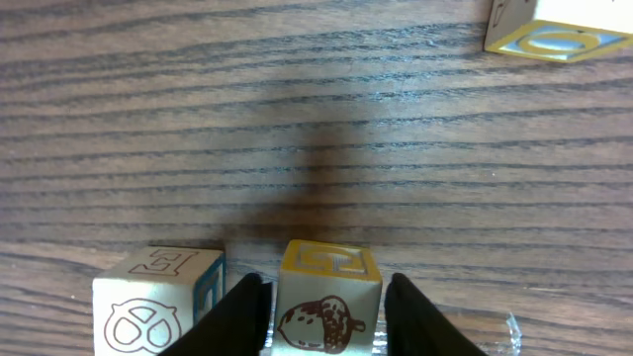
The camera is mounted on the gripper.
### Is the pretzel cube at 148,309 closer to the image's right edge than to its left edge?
no

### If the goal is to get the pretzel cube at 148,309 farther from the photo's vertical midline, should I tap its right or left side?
right

